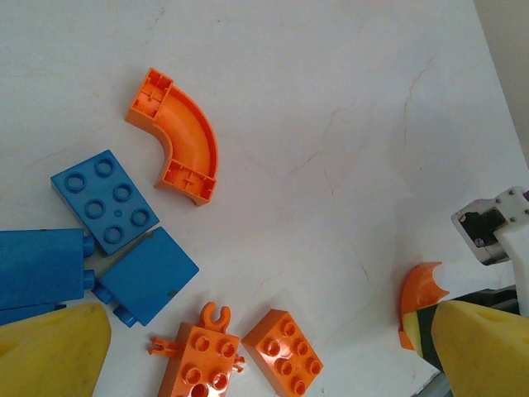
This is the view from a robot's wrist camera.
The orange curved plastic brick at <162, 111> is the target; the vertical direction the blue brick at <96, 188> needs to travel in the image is up.
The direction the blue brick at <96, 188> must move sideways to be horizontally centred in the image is right.
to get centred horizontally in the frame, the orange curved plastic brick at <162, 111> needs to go right.
